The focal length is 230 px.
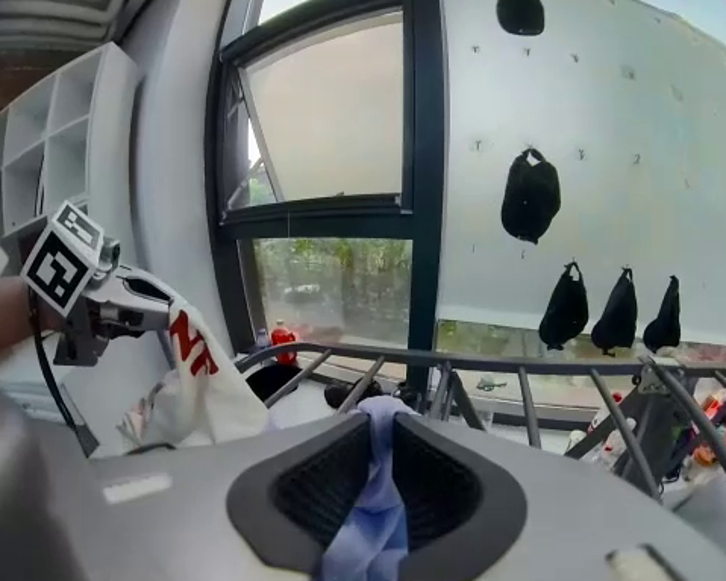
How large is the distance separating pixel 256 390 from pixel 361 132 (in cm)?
107.2

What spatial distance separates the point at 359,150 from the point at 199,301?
905 millimetres

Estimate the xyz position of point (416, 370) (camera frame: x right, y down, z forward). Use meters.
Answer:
(0.170, 0.261, 0.703)

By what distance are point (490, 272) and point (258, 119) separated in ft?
3.719

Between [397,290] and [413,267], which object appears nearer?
[413,267]

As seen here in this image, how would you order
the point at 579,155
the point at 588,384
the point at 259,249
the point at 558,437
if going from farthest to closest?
the point at 259,249 → the point at 588,384 → the point at 558,437 → the point at 579,155

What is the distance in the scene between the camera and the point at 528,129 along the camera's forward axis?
18.50 inches

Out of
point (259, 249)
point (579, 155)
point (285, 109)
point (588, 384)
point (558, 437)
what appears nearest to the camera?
point (579, 155)

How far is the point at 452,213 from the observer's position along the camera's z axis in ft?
2.052

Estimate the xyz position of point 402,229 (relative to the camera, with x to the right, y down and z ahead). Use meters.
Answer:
(0.109, -0.171, 0.629)

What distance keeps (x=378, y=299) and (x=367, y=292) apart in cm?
4.9

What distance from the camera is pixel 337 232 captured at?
0.720 metres

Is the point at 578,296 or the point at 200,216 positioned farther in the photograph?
the point at 200,216

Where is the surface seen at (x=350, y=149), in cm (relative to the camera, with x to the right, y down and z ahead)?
(-4.9, -48.5, 73.0)

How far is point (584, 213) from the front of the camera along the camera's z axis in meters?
0.459

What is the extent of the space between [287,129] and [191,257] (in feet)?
2.140

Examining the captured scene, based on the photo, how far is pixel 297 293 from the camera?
39.98 inches

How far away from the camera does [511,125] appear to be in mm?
487

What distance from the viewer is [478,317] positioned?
672mm

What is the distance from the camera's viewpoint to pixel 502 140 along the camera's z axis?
0.512 meters

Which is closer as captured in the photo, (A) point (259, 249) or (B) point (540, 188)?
(B) point (540, 188)

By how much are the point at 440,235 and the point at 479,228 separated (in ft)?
0.484

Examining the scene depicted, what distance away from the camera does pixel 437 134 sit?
1.638ft
